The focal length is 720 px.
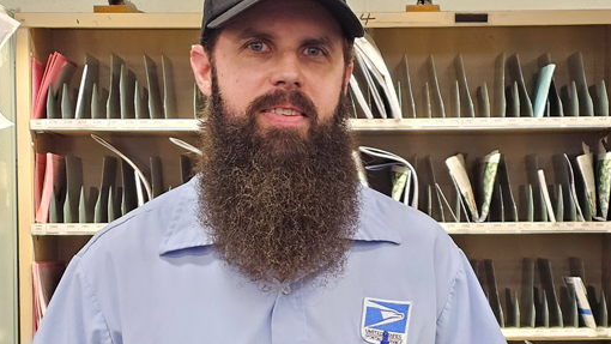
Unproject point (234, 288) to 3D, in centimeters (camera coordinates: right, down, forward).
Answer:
(-11, 18, 111)

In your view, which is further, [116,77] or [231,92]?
[116,77]

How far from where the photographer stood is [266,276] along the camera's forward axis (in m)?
1.12

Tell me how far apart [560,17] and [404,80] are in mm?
609

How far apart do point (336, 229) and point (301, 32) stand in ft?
1.10

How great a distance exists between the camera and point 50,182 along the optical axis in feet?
8.27

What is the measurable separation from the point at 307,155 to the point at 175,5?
80.4 inches

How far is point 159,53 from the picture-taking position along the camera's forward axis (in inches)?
113

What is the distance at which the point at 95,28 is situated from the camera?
2.70 meters

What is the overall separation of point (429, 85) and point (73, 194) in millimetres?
1398

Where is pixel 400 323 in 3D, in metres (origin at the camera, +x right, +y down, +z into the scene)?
(0.15, 0.23, 1.11)

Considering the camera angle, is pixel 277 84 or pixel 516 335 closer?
pixel 277 84

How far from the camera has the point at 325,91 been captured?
45.8 inches

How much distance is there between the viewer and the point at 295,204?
1237 mm

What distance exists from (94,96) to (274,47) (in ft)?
5.24

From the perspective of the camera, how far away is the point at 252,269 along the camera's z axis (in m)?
1.12

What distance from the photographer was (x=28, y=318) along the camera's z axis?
2525 mm

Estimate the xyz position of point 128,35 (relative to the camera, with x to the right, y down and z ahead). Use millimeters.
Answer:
(-709, -548, 2852)

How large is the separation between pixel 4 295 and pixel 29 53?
2.82 ft

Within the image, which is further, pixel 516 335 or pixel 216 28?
pixel 516 335

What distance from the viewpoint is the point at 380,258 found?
1173 mm
